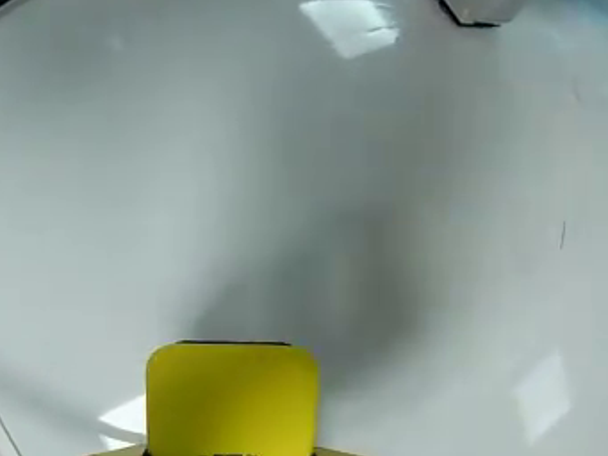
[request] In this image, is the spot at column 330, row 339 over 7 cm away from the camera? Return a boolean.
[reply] true
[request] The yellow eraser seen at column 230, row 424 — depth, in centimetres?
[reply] 9 cm
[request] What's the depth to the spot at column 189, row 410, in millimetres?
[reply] 87 mm
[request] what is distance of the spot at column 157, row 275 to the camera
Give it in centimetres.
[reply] 15 cm
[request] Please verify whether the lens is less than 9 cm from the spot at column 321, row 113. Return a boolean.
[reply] false
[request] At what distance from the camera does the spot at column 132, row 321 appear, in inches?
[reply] 6 in
